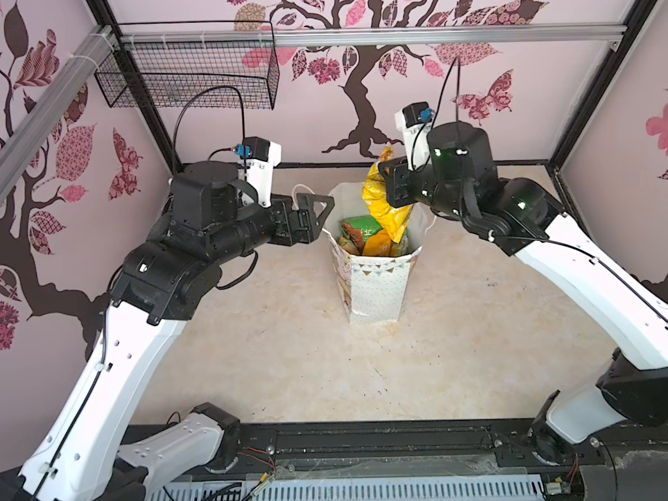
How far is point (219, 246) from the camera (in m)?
0.47
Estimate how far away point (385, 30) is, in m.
0.96
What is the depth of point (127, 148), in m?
1.02
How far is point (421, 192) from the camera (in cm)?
55.9
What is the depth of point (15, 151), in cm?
64.8
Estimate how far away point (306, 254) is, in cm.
105.3
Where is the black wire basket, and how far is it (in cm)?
(231, 67), 109.3 cm
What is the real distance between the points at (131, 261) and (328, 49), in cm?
75.0
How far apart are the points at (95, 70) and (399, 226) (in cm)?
70.5
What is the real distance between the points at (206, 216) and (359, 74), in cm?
73.8
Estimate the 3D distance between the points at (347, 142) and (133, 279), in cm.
88.0
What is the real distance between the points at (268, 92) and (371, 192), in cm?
38.4
